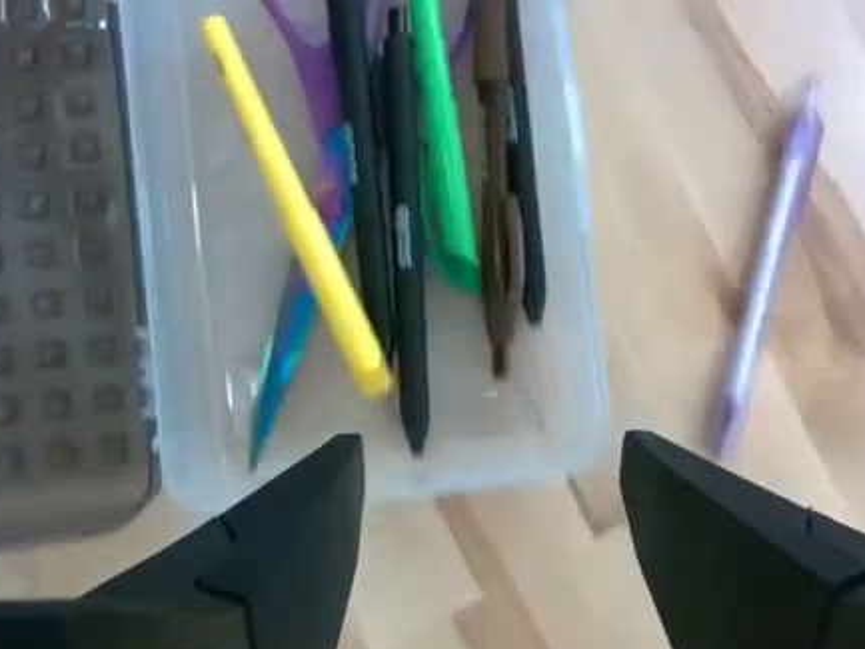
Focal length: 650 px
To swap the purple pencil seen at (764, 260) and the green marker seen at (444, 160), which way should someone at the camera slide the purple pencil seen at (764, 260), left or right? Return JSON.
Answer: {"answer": "left"}
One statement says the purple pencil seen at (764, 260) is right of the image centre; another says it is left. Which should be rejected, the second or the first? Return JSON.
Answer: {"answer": "the second"}
